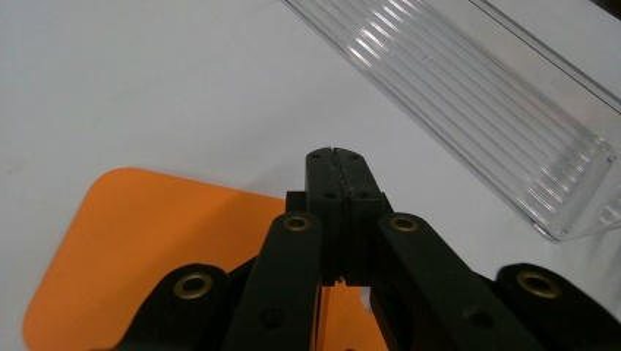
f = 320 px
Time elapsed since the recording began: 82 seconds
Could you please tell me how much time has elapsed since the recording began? 82 seconds have elapsed since the recording began.
Estimate the true distance between the spot at pixel column 564, row 53 and the spot at column 148, row 242. I need it in cm. Number only. 30.8
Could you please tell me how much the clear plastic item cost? I'm sorry, but the photo can't show what it cost.
Work out how much farther the spot at pixel column 279, row 101 lies from the camera than the spot at pixel column 110, row 269 does. I need it in cm. Number only. 6.1
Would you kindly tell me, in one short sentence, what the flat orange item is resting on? The flat orange item is resting on a white surface.
Let me know the depth of the spot at pixel column 207, row 201. I need it in cm. Number only. 13.8
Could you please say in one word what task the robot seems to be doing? Grasping
What distance separates the spot at column 148, row 242 from the camera in cm? Number only. 12.7
